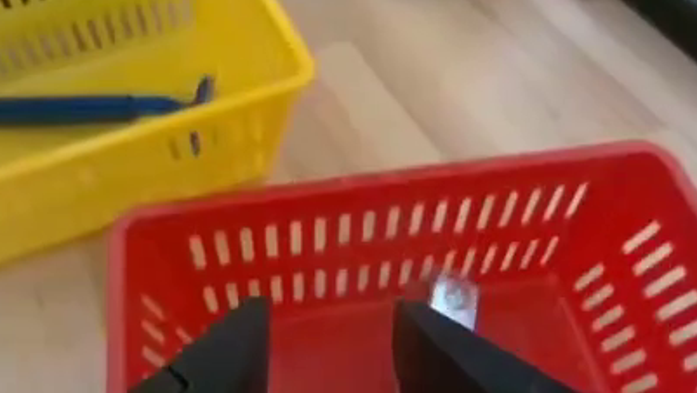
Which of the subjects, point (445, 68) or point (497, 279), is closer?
point (497, 279)

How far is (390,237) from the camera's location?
16.9cm

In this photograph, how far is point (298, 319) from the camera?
0.607 feet

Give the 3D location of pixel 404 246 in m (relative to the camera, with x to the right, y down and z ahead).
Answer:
(0.016, 0.015, 0.173)

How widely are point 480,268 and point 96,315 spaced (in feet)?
0.427

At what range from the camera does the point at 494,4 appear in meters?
0.288

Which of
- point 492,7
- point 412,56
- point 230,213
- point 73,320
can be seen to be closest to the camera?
point 230,213

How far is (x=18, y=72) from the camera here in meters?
0.227

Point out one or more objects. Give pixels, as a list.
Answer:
- silver tube (449, 310)

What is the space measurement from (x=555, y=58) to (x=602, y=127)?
4.2cm

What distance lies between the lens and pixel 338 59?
260mm

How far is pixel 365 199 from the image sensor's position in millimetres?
155

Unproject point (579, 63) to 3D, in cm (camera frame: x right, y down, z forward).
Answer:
(10.3, -6.0, 26.8)

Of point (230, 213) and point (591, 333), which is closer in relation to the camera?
point (230, 213)

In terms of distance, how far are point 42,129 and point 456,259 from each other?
17.1 centimetres

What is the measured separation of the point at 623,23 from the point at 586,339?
6.76 inches

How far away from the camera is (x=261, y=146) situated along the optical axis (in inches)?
7.58

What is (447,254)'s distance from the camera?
0.181 metres
